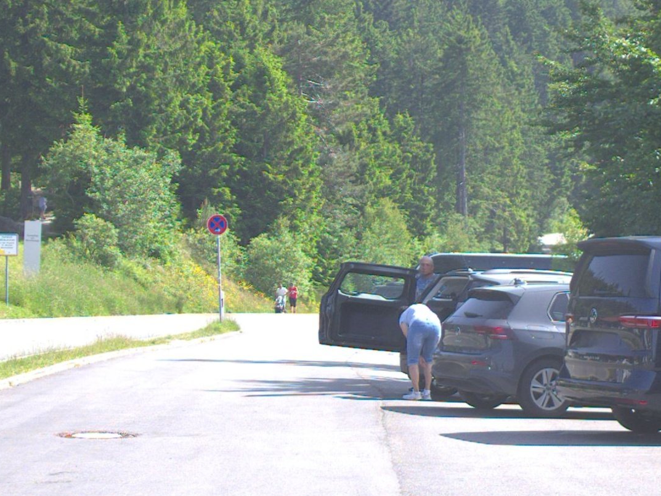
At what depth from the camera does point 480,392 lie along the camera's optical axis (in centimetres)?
2366

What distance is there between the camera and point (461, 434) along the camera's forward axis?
19797mm

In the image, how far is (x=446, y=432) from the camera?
65.6 feet

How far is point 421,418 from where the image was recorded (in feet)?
71.2

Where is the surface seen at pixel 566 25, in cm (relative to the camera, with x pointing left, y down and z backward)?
(-453, -425, -4071)

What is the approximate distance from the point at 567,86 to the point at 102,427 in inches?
895

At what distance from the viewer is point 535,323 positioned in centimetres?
2238

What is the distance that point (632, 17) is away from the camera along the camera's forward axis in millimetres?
37983

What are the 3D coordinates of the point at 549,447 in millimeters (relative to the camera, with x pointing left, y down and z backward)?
(-1900, 1723, -18333)

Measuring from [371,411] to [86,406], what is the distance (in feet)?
9.97

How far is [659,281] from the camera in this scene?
751 inches

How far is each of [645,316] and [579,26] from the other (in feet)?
73.3

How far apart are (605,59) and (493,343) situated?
18.7 meters

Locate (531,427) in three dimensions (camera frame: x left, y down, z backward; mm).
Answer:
(-2000, 1771, -20969)

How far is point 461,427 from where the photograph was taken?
2061 centimetres

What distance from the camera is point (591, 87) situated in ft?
131
